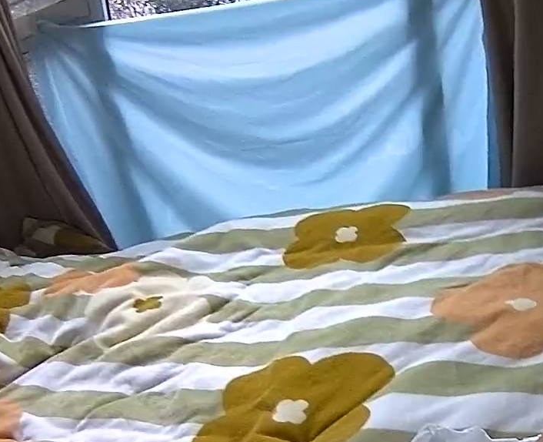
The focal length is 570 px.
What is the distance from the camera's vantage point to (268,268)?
1.232m

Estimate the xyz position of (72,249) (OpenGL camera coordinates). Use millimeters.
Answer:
(-619, -68, -1709)

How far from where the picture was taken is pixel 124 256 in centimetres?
140.7

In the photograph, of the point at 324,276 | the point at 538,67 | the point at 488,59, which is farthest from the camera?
the point at 488,59

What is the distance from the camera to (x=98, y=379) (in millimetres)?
981

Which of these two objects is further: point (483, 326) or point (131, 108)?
point (131, 108)

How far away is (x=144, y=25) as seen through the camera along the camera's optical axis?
1605mm

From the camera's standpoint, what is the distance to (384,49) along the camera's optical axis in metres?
1.558

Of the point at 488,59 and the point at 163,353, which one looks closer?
the point at 163,353

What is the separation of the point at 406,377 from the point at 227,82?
3.676 feet

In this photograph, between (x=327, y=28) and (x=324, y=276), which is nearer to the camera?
(x=324, y=276)

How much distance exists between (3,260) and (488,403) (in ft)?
4.385

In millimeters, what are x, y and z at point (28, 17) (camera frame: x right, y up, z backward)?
(-776, 657, -1613)

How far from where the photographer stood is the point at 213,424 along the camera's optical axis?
79.9 cm

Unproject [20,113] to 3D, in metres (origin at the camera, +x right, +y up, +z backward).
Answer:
(-0.763, 0.345, -1.605)

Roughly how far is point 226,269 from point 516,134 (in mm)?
831

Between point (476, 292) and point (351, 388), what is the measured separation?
1.037 ft

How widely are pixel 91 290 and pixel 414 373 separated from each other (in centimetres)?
76.7

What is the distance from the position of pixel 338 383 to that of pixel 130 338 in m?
0.458

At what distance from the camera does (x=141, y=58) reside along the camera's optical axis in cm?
164.2

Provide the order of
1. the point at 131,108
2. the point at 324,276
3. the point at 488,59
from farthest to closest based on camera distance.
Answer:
the point at 131,108 → the point at 488,59 → the point at 324,276

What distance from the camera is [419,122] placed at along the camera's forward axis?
5.288 feet

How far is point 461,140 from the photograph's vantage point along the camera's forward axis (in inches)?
63.51
